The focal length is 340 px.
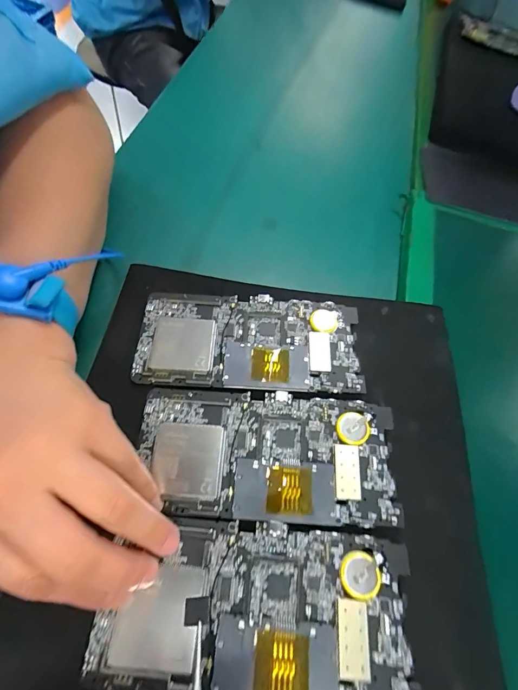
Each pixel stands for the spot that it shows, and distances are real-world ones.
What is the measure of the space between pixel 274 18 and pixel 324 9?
174 mm

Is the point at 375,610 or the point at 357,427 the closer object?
the point at 375,610

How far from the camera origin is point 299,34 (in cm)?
49.5

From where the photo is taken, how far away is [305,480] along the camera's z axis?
0.198m

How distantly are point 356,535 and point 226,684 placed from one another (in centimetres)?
9.0

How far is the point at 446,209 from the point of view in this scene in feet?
1.092

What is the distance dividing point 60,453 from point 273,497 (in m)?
0.112

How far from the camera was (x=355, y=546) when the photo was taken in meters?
0.184

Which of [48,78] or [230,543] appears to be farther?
[48,78]

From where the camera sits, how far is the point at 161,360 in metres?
0.229

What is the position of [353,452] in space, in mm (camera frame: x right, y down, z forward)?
(56, 64, 205)

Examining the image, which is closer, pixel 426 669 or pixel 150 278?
pixel 426 669

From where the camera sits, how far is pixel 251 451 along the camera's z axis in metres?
0.207

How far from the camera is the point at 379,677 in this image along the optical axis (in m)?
0.159

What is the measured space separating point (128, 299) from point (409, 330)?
0.215 m

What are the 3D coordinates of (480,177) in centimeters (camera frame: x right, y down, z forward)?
(24.2, -18.3, 37.3)

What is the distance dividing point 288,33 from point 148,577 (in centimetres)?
70.4

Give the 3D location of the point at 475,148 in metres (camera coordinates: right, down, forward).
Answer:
(0.221, -0.201, 0.349)

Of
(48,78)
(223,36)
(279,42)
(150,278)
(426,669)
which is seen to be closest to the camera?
(426,669)

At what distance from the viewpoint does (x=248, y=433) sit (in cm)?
21.2

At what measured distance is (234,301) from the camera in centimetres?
25.6

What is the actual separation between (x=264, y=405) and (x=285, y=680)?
13.2cm

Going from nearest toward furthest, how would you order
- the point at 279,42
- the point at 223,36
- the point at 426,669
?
1. the point at 426,669
2. the point at 279,42
3. the point at 223,36
